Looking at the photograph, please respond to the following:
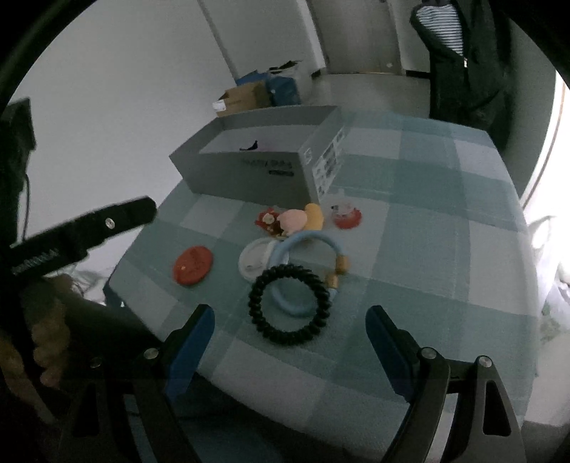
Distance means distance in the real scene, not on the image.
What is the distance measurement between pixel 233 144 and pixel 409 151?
23.5 centimetres

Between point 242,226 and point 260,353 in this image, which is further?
point 242,226

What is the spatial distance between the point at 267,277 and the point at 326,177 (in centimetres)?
10.8

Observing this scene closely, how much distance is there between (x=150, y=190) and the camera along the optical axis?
880 mm

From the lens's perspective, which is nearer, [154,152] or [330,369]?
[330,369]

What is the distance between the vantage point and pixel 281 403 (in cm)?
10.8

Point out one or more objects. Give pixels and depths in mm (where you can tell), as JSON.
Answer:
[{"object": "white ring", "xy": [251, 262]}, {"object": "blue ring", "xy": [314, 235]}, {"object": "black hair tie", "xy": [289, 303]}, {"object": "flat red disc", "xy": [192, 265], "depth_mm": 184}, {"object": "table", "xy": [428, 221], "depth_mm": 152}]

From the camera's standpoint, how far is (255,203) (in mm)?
218

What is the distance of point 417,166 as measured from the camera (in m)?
0.190

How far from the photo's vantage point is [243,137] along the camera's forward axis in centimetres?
27.2

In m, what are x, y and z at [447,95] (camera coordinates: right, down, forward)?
(0.354, -0.342, 0.308)

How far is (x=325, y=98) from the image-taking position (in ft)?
4.624

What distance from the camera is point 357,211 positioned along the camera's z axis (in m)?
0.174

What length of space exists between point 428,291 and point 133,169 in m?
1.104

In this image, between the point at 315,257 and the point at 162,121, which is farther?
the point at 162,121

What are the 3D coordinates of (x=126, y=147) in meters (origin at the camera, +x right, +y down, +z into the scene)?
(-0.732, -0.447, 0.698)

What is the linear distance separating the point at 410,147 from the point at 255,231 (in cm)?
20.1

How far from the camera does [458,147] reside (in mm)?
190
